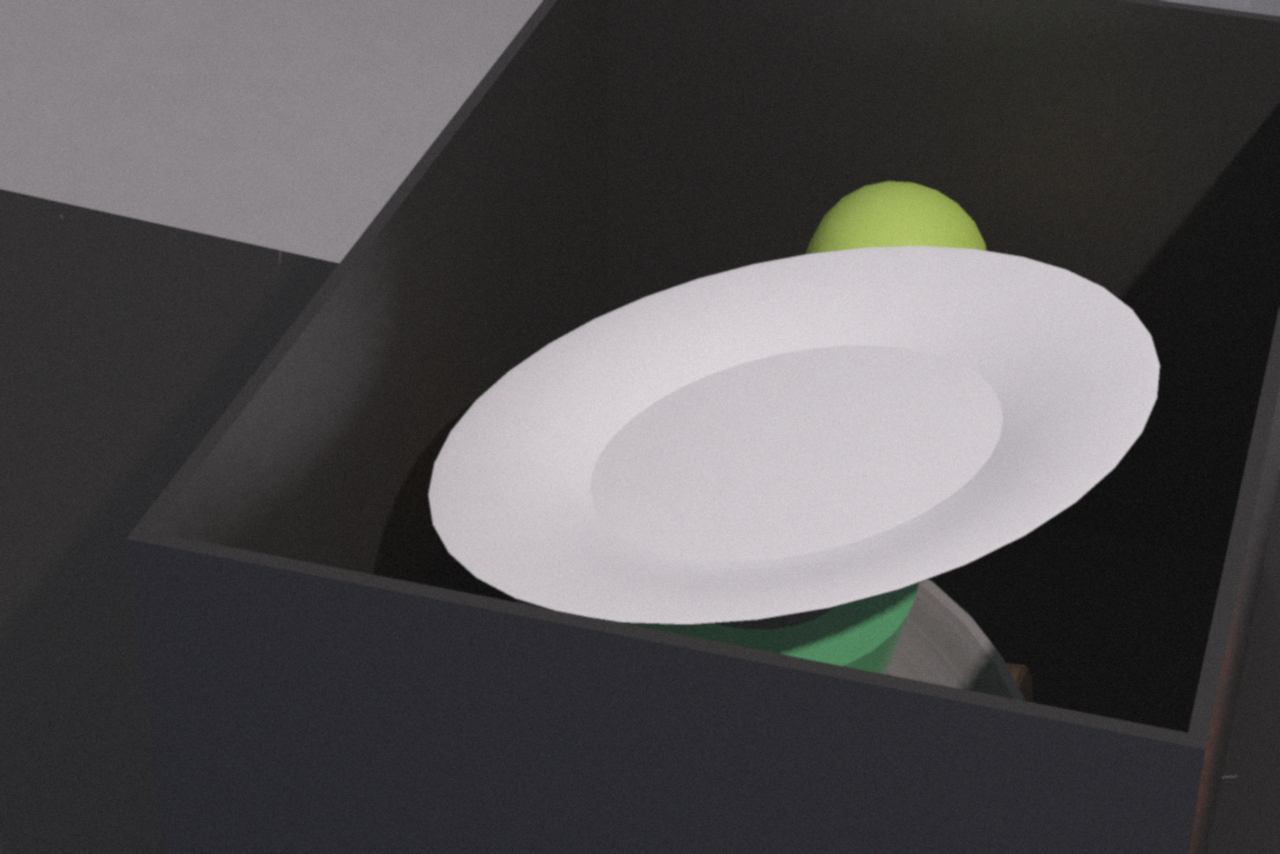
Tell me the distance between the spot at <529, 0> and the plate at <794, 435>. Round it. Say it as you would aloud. One hundred four inches.
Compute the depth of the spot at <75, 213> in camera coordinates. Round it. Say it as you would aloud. Forty-nine inches.
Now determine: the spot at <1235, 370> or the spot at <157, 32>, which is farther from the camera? The spot at <157, 32>.
